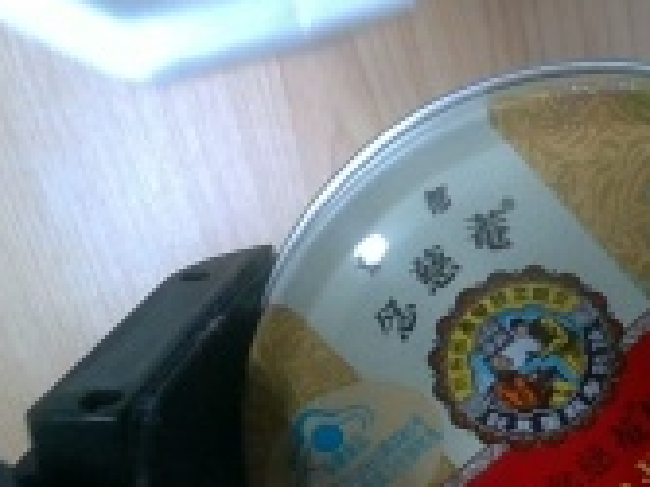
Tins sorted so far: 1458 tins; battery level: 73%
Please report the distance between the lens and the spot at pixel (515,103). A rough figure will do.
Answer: roughly 72 millimeters
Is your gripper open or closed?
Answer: I can't tell for sure, because only one dark gripper part is in view.
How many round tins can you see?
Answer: One
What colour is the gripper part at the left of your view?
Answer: Black
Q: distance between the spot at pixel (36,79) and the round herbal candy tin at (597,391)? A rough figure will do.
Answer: roughly 210 millimeters
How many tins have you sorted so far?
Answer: 1458 tins
